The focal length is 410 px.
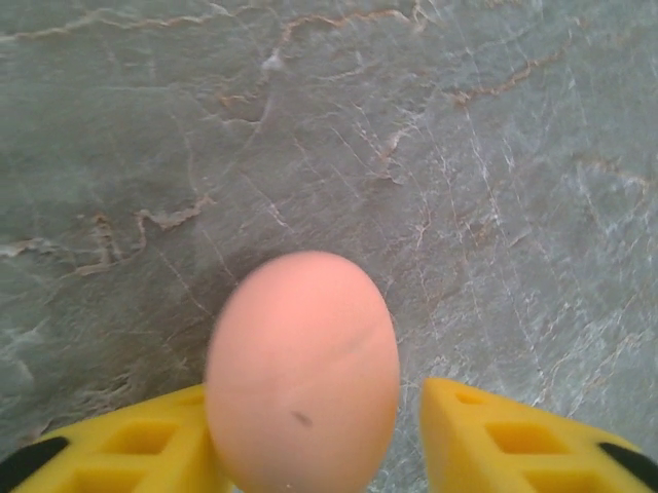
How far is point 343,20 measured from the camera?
0.340 feet

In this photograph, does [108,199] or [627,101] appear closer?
[108,199]

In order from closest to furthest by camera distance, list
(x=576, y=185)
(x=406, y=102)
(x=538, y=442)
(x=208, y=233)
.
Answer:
(x=538, y=442) → (x=208, y=233) → (x=406, y=102) → (x=576, y=185)

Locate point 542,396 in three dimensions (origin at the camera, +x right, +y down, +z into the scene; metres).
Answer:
(0.077, 0.053, 0.142)

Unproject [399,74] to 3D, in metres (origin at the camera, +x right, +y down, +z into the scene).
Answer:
(0.021, -0.048, 0.111)

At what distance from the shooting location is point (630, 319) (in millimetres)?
165

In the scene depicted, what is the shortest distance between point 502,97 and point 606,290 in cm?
8.8

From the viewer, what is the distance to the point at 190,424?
0.065 metres

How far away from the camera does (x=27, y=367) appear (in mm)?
76

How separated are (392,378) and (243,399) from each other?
0.096ft

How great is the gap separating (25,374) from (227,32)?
82 millimetres

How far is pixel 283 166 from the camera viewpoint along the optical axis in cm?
9.8

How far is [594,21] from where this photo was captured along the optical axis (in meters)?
0.148

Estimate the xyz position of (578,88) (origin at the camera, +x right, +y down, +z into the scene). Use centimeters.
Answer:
(9.2, -5.8, 14.6)

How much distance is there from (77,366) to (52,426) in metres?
0.012

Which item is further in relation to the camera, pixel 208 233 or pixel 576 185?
pixel 576 185

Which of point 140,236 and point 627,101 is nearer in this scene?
point 140,236

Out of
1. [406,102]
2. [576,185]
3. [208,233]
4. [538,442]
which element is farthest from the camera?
[576,185]

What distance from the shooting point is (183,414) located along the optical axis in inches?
2.68

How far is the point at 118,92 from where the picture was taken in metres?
0.082

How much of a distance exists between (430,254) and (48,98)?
0.322 feet

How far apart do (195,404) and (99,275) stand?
0.109ft

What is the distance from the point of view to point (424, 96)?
0.379 ft
